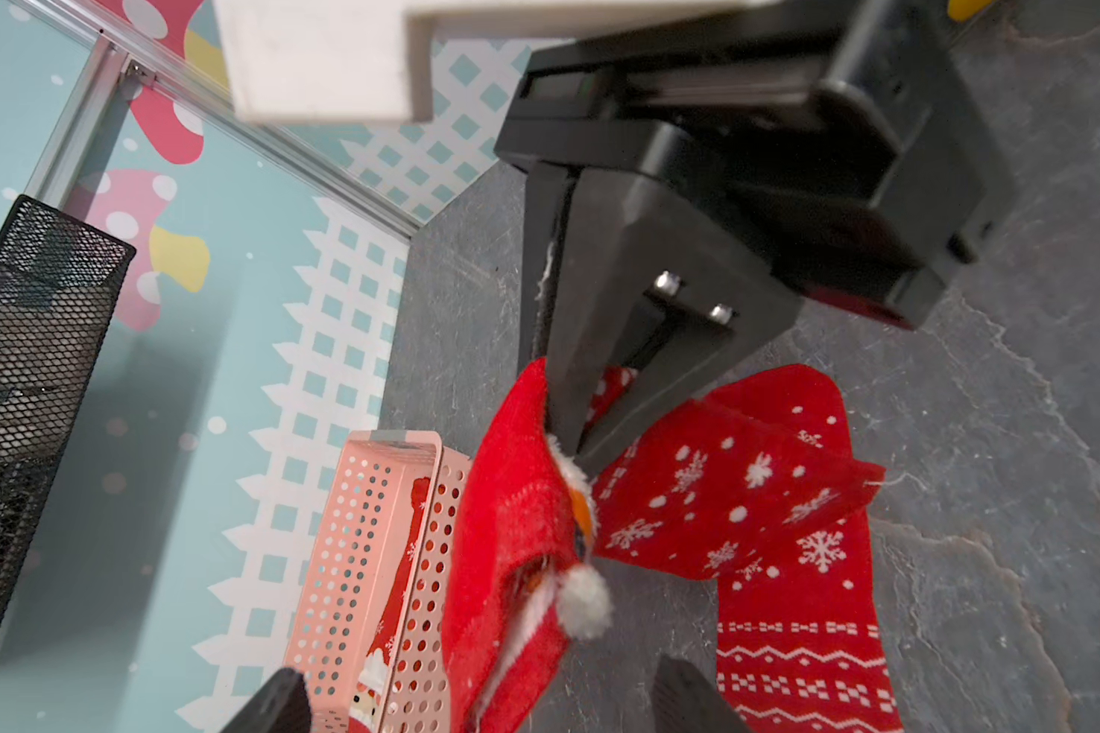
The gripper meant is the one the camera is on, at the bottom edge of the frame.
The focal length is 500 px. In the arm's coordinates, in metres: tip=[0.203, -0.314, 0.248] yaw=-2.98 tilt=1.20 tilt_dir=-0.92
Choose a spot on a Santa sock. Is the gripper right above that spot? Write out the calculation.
Santa sock: at (737, 495)
Going straight down, the gripper lands at: (545, 699)
Gap right in the picture: about 0.005 m
Gap up in the picture: about 0.066 m
Picture right, in the arm's axes = (cos(yaw), sin(yaw)) = (cos(-2.98), sin(-2.98)) = (-0.987, -0.161)
Picture up, in the arm's axes = (-sin(yaw), cos(yaw)) = (0.161, -0.987)
Move = gap right * picture right + gap up * picture up = 0.005 * (-0.987, -0.161) + 0.066 * (0.161, -0.987) = (0.006, -0.066) m
Goal = tip + move = (0.203, -0.314) + (0.006, -0.066) = (0.209, -0.380) m
Distance to move = sqrt(0.006^2 + (-0.066)^2) = 0.066 m
Lined up (within 0.02 m)? 0.066 >= 0.02, so no
